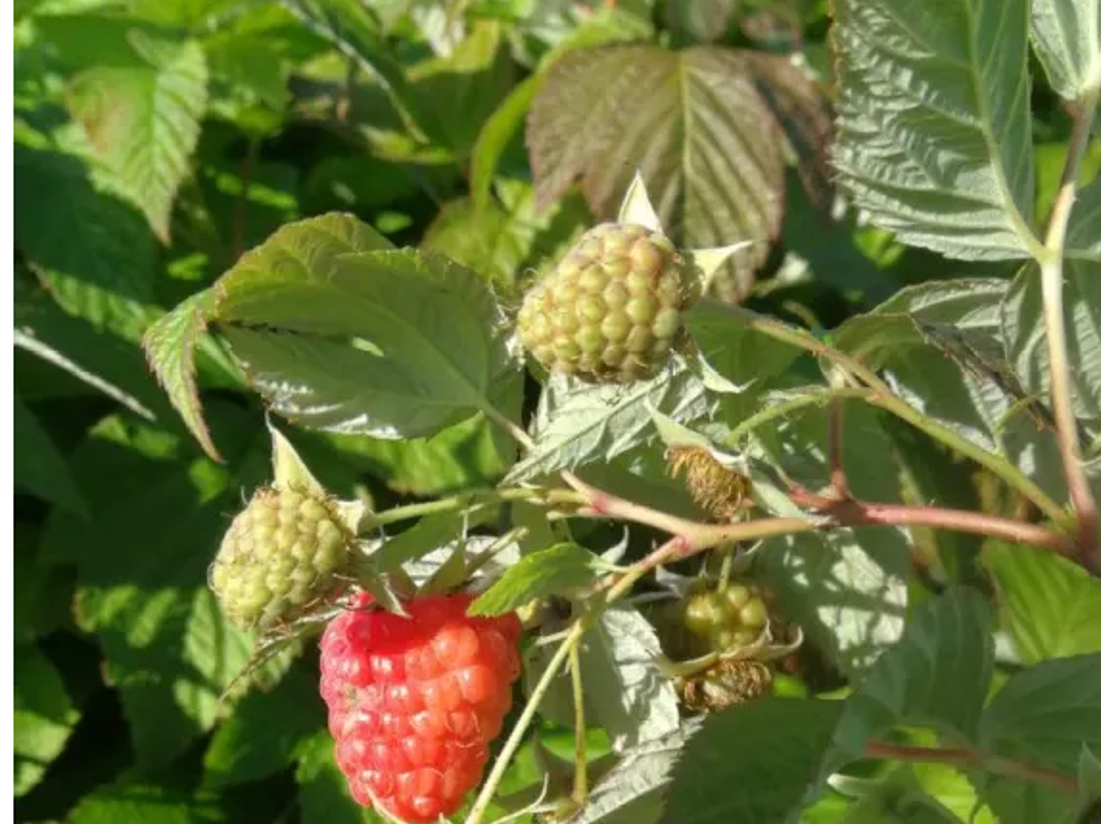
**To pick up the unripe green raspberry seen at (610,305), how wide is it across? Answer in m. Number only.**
0.018

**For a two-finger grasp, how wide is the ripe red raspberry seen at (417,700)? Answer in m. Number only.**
0.020

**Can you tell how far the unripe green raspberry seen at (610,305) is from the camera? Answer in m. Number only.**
0.271

